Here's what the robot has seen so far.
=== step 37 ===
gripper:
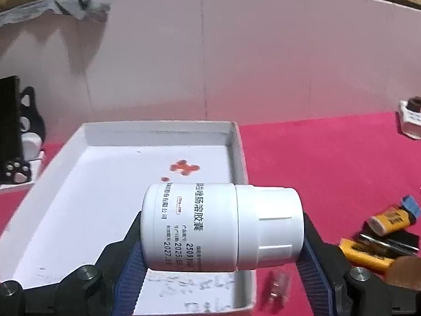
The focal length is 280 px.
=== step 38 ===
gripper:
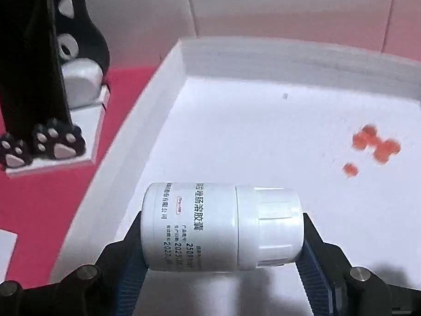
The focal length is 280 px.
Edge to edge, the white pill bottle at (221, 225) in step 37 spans 33 mm.
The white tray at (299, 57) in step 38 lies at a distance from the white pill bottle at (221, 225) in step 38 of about 185 mm.
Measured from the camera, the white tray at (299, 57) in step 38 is 229 mm away.
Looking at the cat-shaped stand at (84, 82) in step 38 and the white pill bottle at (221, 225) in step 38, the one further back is the cat-shaped stand.
